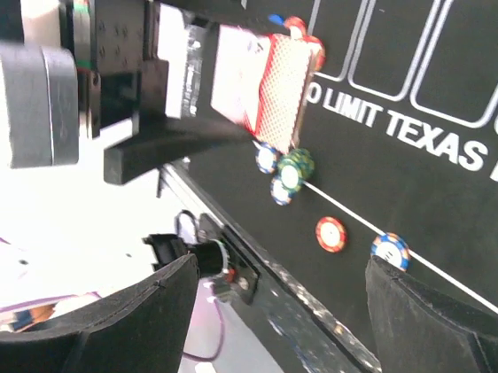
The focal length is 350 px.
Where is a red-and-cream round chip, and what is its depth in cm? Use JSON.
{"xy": [330, 230], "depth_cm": 40.3}
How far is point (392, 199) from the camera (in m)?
0.344
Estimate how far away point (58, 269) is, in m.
0.420
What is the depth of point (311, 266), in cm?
44.9
